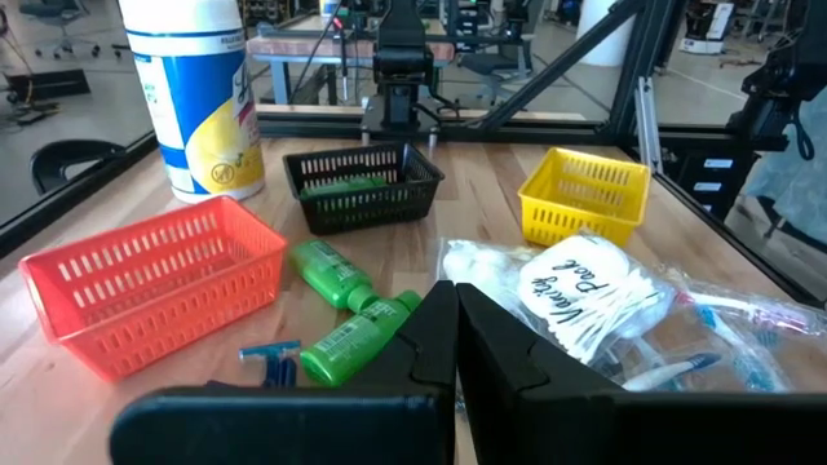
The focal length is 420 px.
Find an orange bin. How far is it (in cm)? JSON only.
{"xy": [136, 289], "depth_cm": 35.4}
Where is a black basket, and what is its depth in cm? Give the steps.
Position in the image: (397, 202)
Edge pixels: (294, 196), (440, 179)
Size in the image = sqrt((440 - 294)^2 + (196 - 179)^2) = 147 px
Physical size: about 15.1 cm
Distance = focal length * physical size / size in the image = 420 * 15.1 / 147 = 43.1 cm
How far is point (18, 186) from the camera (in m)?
2.46
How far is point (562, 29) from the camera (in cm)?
410.4
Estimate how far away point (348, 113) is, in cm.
79.3
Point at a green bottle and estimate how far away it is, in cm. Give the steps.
Position in the image: (340, 282)
Edge pixels: (317, 291), (347, 261)
Size in the image = sqrt((347 - 317)^2 + (291 - 261)^2) = 42 px
Physical size: about 3.5 cm
Distance = focal length * physical size / size in the image = 420 * 3.5 / 42 = 35.0 cm
